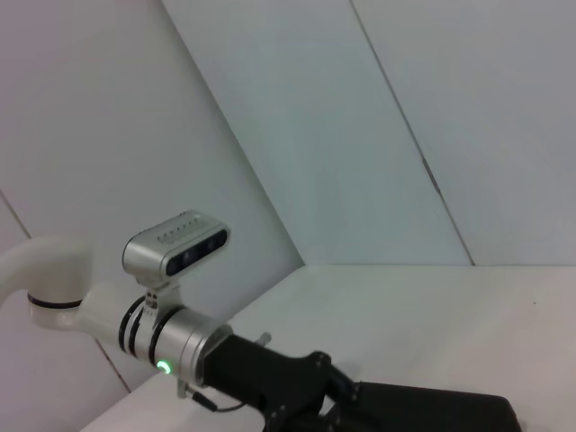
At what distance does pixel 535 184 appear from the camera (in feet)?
1.961

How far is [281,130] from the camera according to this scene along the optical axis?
897 millimetres

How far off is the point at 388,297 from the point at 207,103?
0.519 m

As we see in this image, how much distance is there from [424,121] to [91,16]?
2.037 feet

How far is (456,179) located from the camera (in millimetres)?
673

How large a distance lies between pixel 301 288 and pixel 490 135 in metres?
0.442

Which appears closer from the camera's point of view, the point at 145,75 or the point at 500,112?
the point at 500,112

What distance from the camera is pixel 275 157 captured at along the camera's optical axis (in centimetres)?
94.9

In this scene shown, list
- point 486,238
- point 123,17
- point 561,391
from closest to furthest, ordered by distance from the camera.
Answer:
point 561,391
point 486,238
point 123,17

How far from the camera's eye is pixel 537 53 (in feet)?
1.731

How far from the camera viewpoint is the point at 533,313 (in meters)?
0.575

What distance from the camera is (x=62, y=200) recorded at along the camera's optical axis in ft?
3.000

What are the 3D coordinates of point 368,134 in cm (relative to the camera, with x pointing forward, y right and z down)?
(74.7, 10.2, -11.4)

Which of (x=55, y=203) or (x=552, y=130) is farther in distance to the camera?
(x=55, y=203)

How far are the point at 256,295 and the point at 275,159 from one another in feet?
0.919

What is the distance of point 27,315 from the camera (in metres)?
0.882

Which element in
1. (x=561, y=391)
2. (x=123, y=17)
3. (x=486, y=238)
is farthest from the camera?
(x=123, y=17)

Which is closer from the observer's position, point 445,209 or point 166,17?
point 445,209

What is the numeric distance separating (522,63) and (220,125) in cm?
62.1

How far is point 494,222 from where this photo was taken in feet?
2.178

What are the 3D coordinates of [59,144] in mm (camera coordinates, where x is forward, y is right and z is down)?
(916, -390, -122)

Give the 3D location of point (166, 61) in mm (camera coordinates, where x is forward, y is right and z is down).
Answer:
(1002, -233, -285)

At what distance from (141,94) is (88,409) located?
54.9cm
